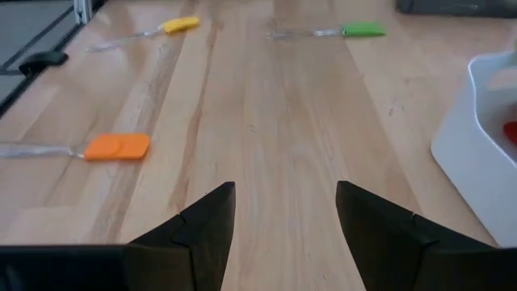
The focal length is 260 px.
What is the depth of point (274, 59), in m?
0.35
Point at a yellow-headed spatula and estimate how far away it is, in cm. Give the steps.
Location: (178, 24)
Edges: (86, 49), (199, 19)
Apparent size = √((199 - 86)² + (49 - 19)²) = 117 px
Real size ≈ 17.5 cm
Distance from the camera = focal length · real size / apparent size = 260 · 17.5 / 117 = 38.9 cm
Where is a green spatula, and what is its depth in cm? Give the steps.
Location: (354, 29)
Edges: (276, 31), (383, 28)
Apparent size = √((383 - 276)² + (31 - 28)²) = 107 px
Real size ≈ 15.6 cm
Distance from the camera = focal length · real size / apparent size = 260 · 15.6 / 107 = 37.9 cm
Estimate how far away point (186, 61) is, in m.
0.35
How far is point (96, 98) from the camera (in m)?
0.31
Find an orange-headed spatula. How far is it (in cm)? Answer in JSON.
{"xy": [114, 145], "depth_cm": 25.0}
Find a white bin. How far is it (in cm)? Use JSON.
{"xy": [472, 149], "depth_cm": 18.6}
